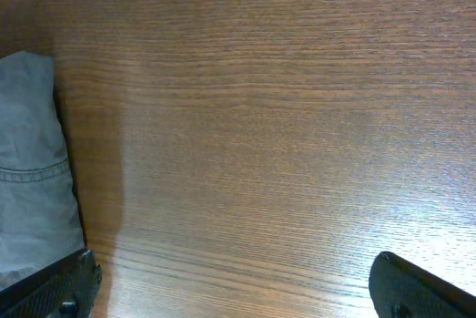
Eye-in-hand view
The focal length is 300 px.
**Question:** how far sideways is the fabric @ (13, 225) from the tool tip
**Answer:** About 194 millimeters to the left.

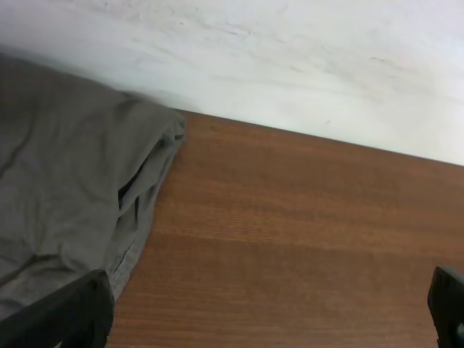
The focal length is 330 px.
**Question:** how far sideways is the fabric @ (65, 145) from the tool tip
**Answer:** About 175 millimeters to the left.

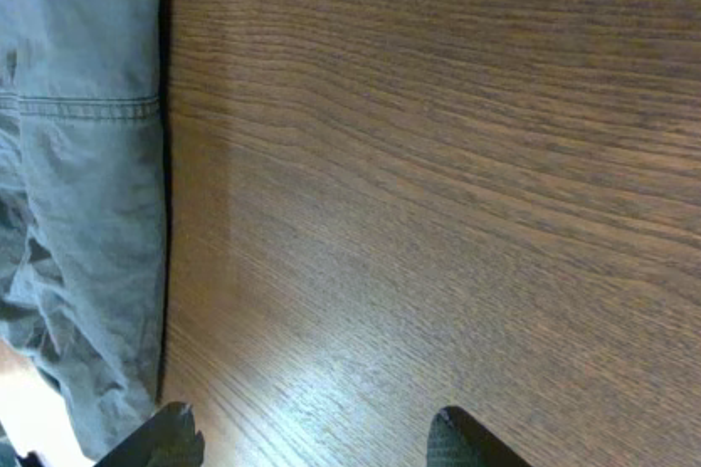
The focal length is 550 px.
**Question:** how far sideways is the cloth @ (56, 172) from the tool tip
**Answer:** About 146 millimeters to the left.

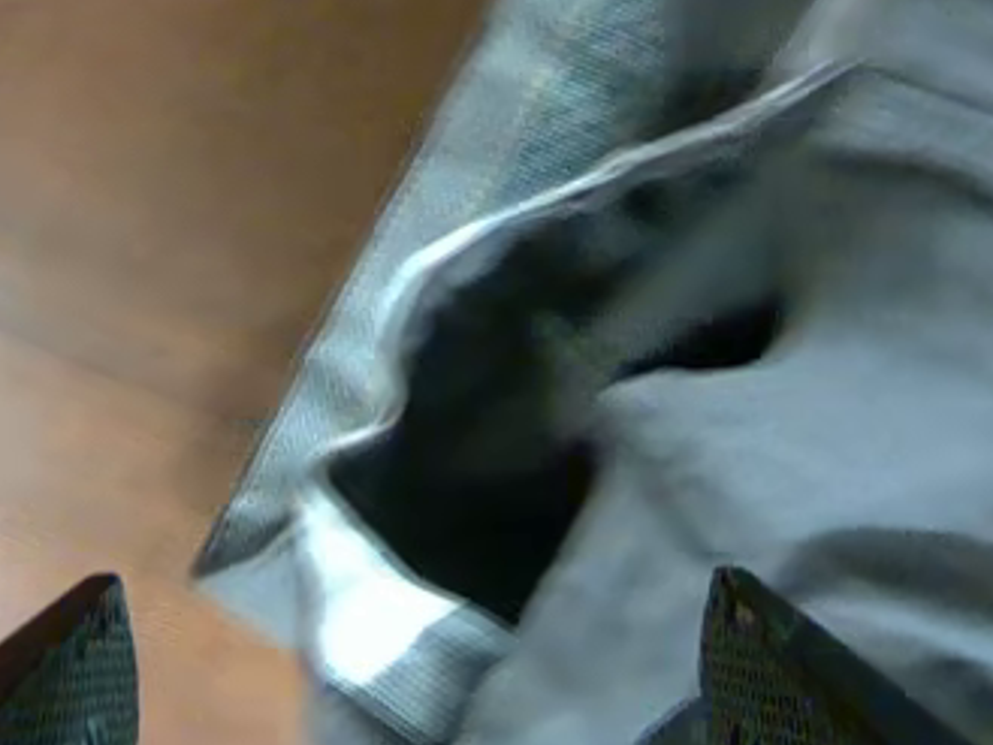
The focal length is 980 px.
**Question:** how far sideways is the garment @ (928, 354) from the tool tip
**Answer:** About 98 millimeters to the right.

